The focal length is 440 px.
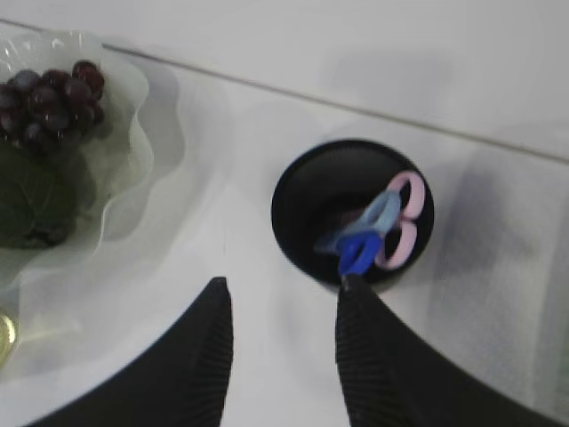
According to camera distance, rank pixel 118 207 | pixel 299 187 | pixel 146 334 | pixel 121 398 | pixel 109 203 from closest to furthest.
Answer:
pixel 121 398 → pixel 299 187 → pixel 109 203 → pixel 146 334 → pixel 118 207

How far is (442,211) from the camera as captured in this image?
31.5 centimetres

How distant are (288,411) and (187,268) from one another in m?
0.12

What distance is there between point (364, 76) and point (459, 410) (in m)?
0.33

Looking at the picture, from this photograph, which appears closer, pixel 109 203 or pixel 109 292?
pixel 109 203

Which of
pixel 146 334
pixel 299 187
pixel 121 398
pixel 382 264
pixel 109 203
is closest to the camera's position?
pixel 121 398

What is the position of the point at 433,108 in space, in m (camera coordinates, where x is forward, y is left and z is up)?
(0.341, -0.114, 0.068)

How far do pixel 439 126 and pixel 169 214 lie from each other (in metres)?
0.22

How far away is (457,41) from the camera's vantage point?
0.36 metres

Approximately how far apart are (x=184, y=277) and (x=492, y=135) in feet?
0.83

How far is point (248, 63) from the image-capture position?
385 mm

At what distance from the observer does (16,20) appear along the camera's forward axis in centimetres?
45.1

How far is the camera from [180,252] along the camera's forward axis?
0.34 metres

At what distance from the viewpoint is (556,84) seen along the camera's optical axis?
1.083ft

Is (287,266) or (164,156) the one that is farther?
(164,156)

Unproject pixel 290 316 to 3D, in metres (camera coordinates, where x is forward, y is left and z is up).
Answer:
(0.312, -0.003, -0.086)

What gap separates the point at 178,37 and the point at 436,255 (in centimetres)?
29.8

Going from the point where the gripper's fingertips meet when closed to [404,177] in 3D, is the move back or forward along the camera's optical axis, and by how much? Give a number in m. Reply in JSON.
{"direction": "forward", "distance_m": 0.098}

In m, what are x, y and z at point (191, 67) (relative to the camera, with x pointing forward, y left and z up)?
(0.397, 0.086, 0.117)

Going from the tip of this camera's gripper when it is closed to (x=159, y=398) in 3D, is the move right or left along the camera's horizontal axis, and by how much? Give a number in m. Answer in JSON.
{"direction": "left", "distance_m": 0.018}

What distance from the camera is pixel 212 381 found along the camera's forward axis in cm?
9.2

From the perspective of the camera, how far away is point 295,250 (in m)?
0.23

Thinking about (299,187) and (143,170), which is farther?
(143,170)

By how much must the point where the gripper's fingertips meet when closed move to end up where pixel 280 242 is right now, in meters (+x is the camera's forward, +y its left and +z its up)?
(0.105, 0.002, 0.002)

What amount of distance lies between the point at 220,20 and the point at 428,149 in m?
0.22

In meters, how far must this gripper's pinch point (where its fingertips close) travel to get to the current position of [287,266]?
0.20

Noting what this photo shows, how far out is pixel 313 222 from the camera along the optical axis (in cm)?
25.0
